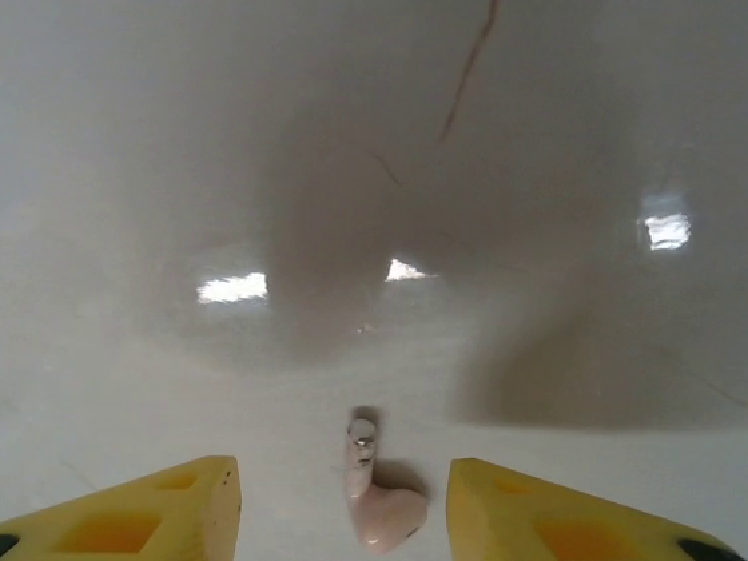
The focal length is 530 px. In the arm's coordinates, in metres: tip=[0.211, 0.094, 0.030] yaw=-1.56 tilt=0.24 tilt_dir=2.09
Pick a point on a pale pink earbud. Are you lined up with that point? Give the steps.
Pale pink earbud: at (385, 514)
Spot straight below the gripper: (360, 415)
Gap right in the image ≈ 0.007 m
Gap up in the image ≈ -0.021 m
Image right, in the arm's axes = (cos(yaw), sin(yaw)) = (cos(-1.56), sin(-1.56)) = (0.011, -1.000)
Image up, in the arm's axes = (-sin(yaw), cos(yaw)) = (1.000, 0.011)
Move = gap right · image right + gap up · image up = 0.007 · (0.011, -1.000) + (-0.021) · (1.000, 0.011) = (-0.021, -0.007) m
New position = tip + move = (0.211, 0.094) + (-0.021, -0.007) = (0.190, 0.087) m
Distance to move = √((-0.021)² + (-0.007)²) = 0.022 m
Lined up (within 0.02 m)? 0.022 ≥ 0.02, so no
